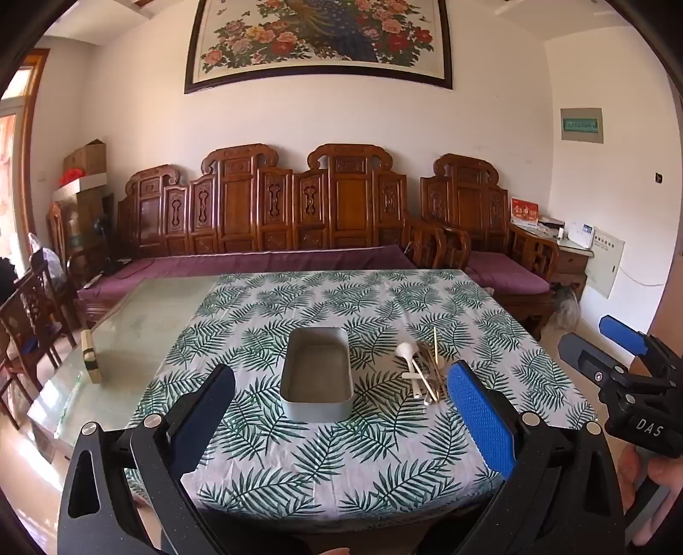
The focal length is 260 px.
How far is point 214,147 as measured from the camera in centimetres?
136.5

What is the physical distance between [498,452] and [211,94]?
6.431 ft

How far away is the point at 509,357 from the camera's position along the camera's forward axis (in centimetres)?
52.2

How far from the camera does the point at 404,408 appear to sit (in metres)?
0.423

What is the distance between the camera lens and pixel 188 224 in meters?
1.464

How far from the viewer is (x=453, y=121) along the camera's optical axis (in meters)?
1.367

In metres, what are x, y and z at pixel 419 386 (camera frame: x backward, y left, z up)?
(-0.469, -0.151, -0.185)

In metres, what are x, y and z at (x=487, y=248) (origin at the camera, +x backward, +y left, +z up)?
(-1.595, -1.005, 0.289)

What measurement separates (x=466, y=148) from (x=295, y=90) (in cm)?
117.9

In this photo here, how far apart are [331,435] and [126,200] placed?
2.066 m

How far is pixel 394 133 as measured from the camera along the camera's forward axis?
1410mm

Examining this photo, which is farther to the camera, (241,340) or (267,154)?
(267,154)

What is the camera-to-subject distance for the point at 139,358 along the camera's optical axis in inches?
19.19

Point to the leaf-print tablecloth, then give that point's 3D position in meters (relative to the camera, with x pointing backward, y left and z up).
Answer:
(367, 461), at (-0.330, -0.039, -0.255)

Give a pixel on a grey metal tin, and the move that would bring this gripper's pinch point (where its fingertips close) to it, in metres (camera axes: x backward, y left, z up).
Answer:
(317,376), offset (-0.363, 0.046, -0.132)

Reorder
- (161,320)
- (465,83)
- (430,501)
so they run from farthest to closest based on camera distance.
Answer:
(465,83), (161,320), (430,501)

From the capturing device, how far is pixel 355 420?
15.81 inches

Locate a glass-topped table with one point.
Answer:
[141, 316]

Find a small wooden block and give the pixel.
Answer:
(91, 357)

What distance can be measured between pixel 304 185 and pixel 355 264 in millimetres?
598

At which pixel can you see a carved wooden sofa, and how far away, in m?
(265,214), 1.491 m

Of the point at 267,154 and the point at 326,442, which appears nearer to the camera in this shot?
the point at 326,442
